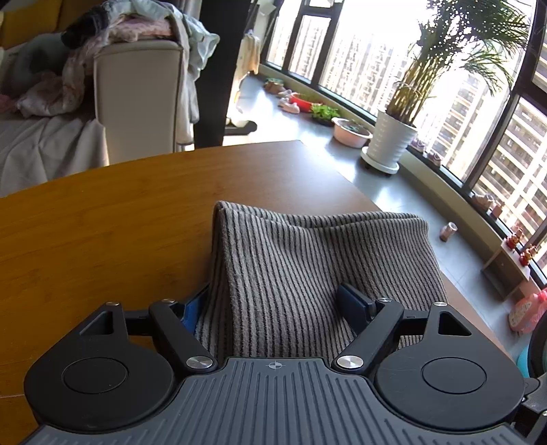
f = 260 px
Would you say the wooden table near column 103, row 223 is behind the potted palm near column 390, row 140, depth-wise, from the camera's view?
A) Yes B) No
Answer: B) No
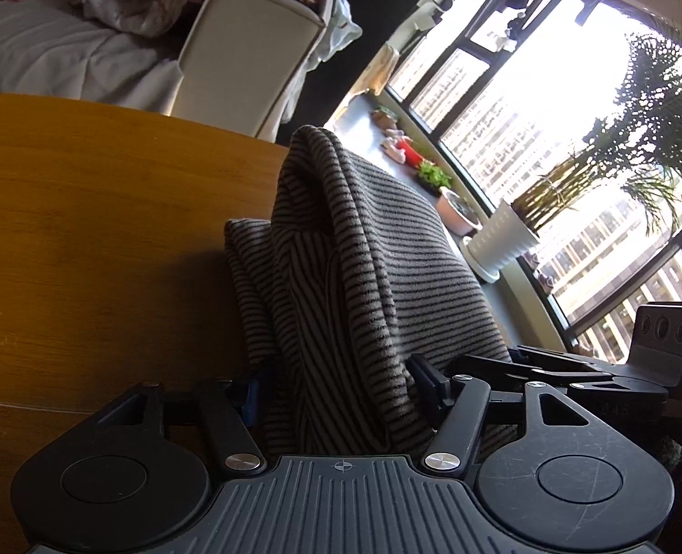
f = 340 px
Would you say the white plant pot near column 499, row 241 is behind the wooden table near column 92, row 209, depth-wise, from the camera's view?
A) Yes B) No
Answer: A) Yes
